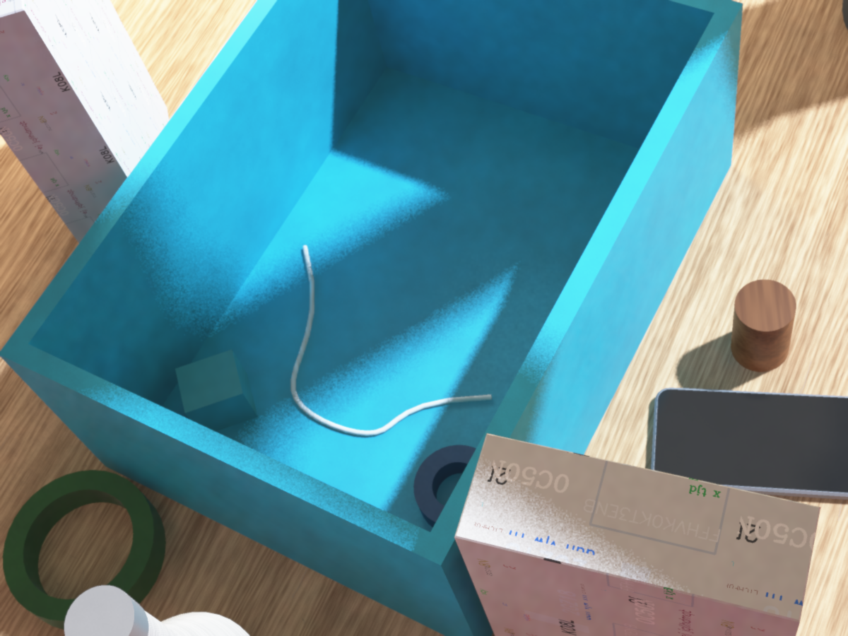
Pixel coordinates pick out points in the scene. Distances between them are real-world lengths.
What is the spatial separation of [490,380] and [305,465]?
139mm

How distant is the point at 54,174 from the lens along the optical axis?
0.822 metres

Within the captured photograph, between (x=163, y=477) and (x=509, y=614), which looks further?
(x=163, y=477)

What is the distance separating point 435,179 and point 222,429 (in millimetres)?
248

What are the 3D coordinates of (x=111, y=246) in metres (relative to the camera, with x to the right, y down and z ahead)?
(-0.194, -0.044, 0.801)

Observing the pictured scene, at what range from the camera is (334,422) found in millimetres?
893

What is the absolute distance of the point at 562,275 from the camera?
92.1cm

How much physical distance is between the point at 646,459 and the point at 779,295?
0.136 meters

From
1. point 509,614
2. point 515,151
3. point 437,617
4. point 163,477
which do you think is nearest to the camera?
point 509,614

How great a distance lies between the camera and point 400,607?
0.804 metres

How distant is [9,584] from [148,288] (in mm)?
215

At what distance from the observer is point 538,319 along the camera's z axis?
0.906 metres

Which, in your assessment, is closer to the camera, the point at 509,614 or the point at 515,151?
the point at 509,614

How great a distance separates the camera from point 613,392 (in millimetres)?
866

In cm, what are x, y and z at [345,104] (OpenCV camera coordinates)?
(-6.1, -16.6, 100.3)

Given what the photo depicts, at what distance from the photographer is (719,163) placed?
0.909 m

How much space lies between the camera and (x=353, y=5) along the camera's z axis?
3.151 ft
